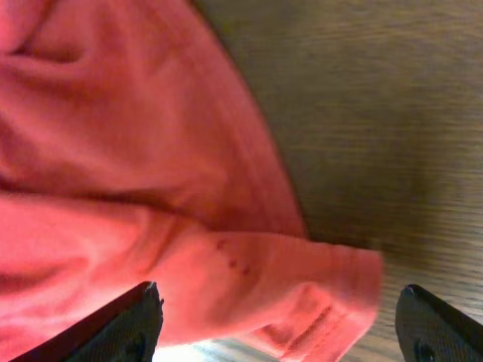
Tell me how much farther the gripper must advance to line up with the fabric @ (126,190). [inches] 2.8 in
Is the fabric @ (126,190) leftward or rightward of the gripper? Left
